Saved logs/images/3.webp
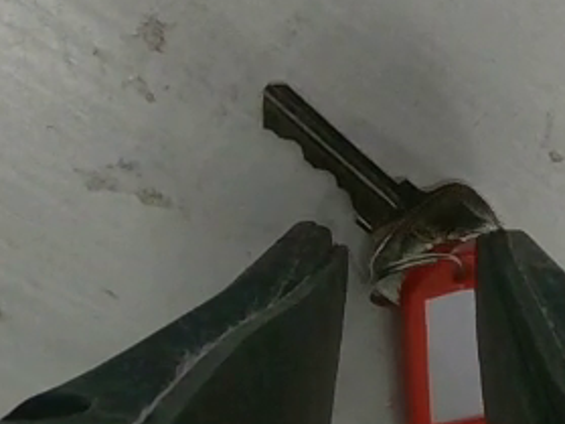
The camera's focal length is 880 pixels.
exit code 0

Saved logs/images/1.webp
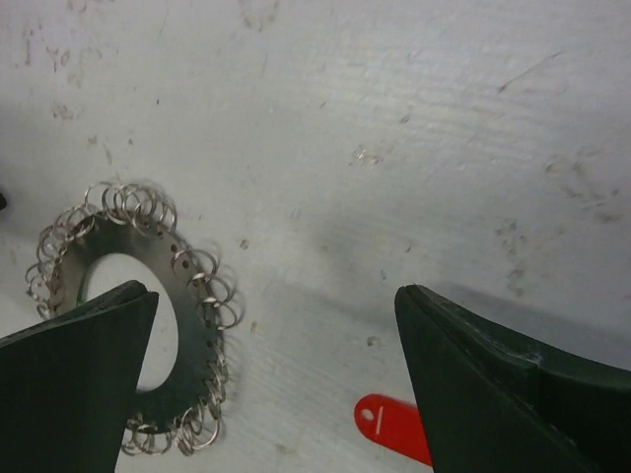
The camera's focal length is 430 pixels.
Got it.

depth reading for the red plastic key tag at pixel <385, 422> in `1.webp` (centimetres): 19
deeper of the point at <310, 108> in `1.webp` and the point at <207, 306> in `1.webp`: point at <207, 306> in `1.webp`
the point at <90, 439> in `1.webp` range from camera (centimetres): 9
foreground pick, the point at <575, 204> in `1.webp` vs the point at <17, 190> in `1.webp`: point at <575, 204> in `1.webp`
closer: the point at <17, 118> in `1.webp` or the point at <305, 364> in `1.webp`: point at <305, 364> in `1.webp`
